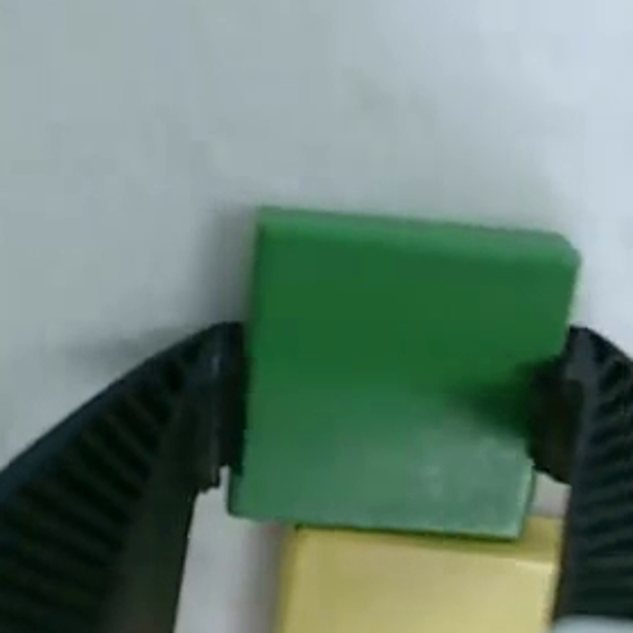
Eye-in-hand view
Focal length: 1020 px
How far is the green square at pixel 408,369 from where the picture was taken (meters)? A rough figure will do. Looks like 0.13 meters.
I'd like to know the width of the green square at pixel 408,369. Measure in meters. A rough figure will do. Probably around 0.03 meters.
